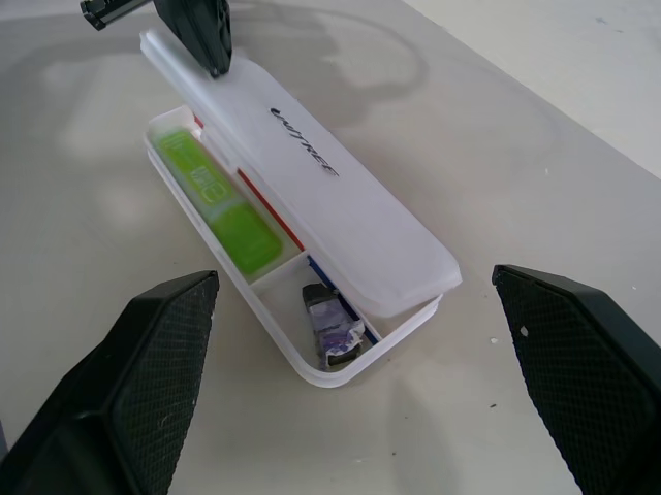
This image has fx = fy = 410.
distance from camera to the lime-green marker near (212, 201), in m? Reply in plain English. It's about 0.236 m away.
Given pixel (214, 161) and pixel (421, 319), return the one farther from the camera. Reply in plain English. My answer is pixel (214, 161).
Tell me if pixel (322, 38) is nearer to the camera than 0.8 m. Yes
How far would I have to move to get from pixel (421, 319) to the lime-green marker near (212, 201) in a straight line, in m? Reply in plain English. Straight line: 0.134 m.
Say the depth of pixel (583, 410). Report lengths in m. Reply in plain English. The depth is 0.068 m.
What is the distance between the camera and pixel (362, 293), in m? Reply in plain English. I'd estimate 0.162 m.
